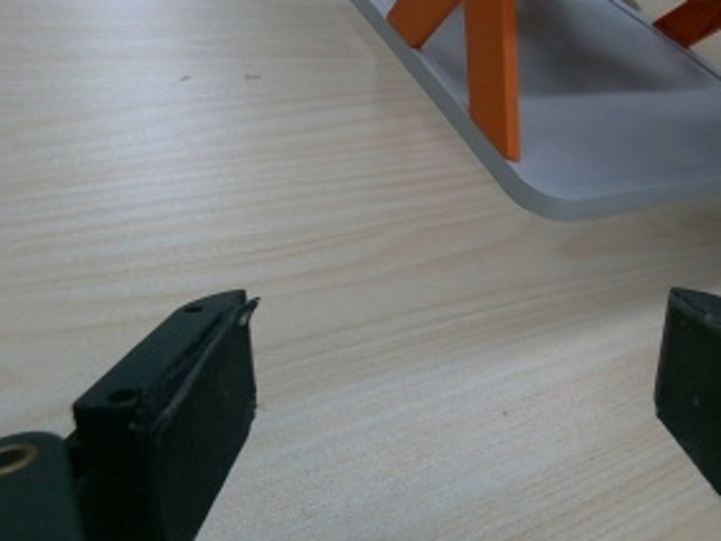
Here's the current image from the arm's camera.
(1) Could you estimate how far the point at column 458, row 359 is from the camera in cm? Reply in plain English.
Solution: From where the picture was taken, the point at column 458, row 359 is about 18.2 centimeters away.
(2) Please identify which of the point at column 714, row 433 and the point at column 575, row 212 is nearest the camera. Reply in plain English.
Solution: Comparing how far the point at column 714, row 433 and the point at column 575, row 212 are from the camera, the nearer is the point at column 714, row 433.
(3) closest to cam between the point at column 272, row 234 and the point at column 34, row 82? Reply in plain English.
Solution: Of the point at column 272, row 234 and the point at column 34, row 82, the one in front from the camera's view is the point at column 272, row 234.
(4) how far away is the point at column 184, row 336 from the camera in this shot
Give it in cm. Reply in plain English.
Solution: The distance from the camera to the point at column 184, row 336 is 8.3 centimeters.
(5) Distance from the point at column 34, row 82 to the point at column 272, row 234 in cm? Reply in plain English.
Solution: The distance of the point at column 272, row 234 from the point at column 34, row 82 is about 13.7 centimeters.
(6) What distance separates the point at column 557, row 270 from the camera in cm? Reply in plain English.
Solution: Along the camera's viewing axis, the point at column 557, row 270 is 22.1 centimeters out.
